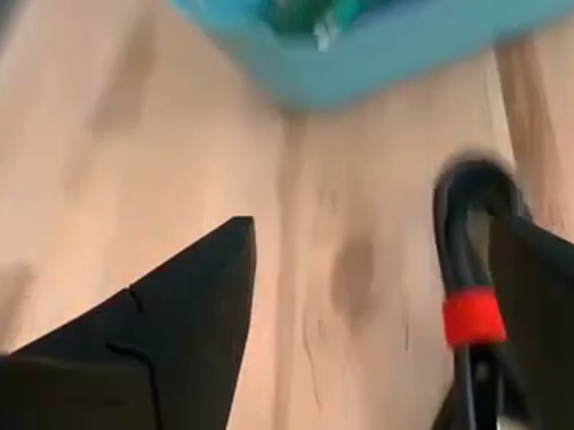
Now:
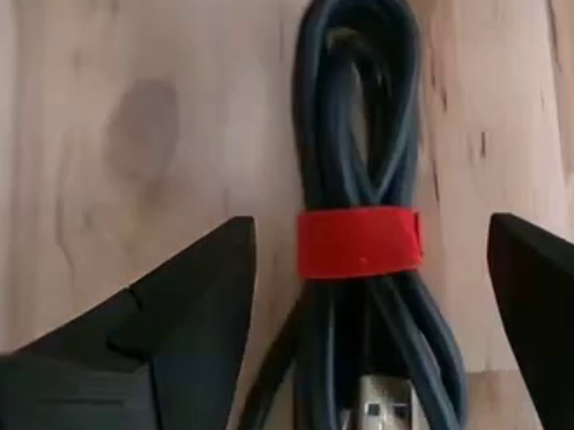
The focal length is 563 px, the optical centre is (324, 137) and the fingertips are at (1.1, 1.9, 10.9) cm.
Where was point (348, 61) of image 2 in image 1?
[469, 205]
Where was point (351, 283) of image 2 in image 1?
[484, 354]
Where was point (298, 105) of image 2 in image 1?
[438, 238]
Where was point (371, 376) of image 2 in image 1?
[504, 420]
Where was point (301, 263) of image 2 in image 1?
[446, 340]
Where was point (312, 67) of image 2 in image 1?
[443, 211]
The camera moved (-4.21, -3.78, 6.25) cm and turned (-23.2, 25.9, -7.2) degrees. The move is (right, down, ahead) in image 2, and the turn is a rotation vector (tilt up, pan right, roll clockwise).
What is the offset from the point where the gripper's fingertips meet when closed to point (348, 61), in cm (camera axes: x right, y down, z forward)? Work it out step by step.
Match in image 1: (469, 205)
Lens distortion: small
Without the rotation = (469, 205) rotated by (23.2, -25.9, 7.2) degrees = (213, -29)
Shift in x = 213 - 348 = -135 px
Pixels from centre = 213 - 324 = -111 px
Depth = (focal length · move right - pixels from centre · move ahead) / shift = (563 · (-4.21) - (-111) · 6.25) / (-135) = (-2370.23 - (-693.75)) / (-135) = -1676.48 / (-135) = 12.4 cm
Right of the camera = (x - centre x) · depth / focal length = (348 - 324) · 12.4 / 563 = 0.5 cm
Down from the camera = (y - centre y) · depth / focal length = (61 - 137) · 12.4 / 563 = -1.7 cm
From the fingertips = (right, down, depth) - fingertips = (0.5, -1.7, 12.4) - (1.1, 1.9, 10.9) = (-0.6, -3.6, 1.5) cm
Is that point where the fingertips would close? no
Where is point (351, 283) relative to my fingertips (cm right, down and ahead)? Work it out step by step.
Match in image 1: (484, 354)
Lens distortion: small
Without the rotation = (484, 354) rotated by (23.2, -25.9, 7.2) degrees = (207, 113)
Shift in y = 113 - 283 = -170 px
Pixels from centre = 113 - 137 = -24 px
Depth = (focal length · move down - pixels from centre · move ahead) / shift = (563 · (-3.78) - (-24) · 6.25) / (-170) = (-2128.14 - (-150)) / (-170) = -1978.14 / (-170) = 11.6 cm
Right of the camera = (x - centre x) · depth / focal length = (351 - 324) · 11.6 / 563 = 0.6 cm
Down from the camera = (y - centre y) · depth / focal length = (283 - 137) · 11.6 / 563 = 3.0 cm
From the fingertips = (right, down, depth) - fingertips = (0.6, 3.0, 11.6) - (1.1, 1.9, 10.9) = (-0.5, 1.1, 0.7) cm
Is that point where the fingertips would close? maybe
